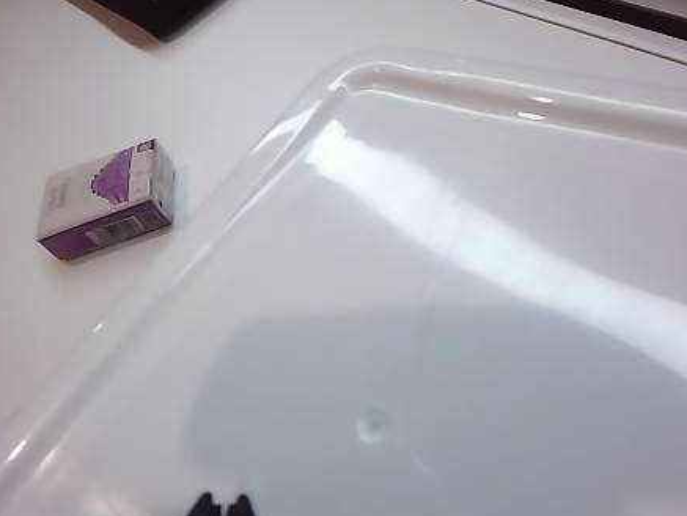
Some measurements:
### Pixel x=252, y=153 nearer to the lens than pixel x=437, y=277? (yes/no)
no

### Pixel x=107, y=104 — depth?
50.7 cm

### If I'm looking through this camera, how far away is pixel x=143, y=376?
34.5 cm

